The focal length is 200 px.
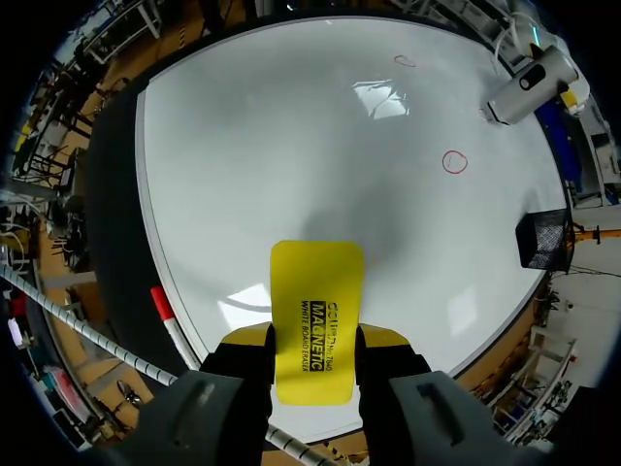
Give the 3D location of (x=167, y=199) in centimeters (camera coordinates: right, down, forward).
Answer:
(-15.5, -4.0, 17.1)

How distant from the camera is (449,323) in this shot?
0.186m

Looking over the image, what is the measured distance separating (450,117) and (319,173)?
0.205 metres

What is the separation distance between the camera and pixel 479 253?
0.627 feet

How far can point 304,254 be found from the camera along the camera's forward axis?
0.319 feet

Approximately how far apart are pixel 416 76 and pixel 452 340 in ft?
1.161

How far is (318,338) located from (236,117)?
0.214m

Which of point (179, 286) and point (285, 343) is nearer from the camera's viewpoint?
point (285, 343)

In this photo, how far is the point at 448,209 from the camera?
0.620ft

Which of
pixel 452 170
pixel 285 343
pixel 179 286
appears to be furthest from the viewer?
pixel 452 170

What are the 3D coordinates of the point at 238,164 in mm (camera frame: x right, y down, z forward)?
(-74, -70, 177)

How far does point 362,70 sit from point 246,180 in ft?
0.654

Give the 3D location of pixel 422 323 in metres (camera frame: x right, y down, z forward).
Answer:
(0.115, 0.092, 0.184)

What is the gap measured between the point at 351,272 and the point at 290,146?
13.9 centimetres

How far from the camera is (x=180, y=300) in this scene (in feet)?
0.556

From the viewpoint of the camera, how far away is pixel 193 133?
0.175 meters

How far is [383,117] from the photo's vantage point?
187 millimetres

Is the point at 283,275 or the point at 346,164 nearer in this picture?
the point at 283,275

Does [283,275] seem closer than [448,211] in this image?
Yes

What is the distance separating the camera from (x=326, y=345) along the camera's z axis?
9.4 centimetres

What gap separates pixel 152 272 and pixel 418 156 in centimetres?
31.4

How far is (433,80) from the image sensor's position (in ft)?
0.642

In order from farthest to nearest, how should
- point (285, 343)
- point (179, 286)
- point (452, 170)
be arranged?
1. point (452, 170)
2. point (179, 286)
3. point (285, 343)
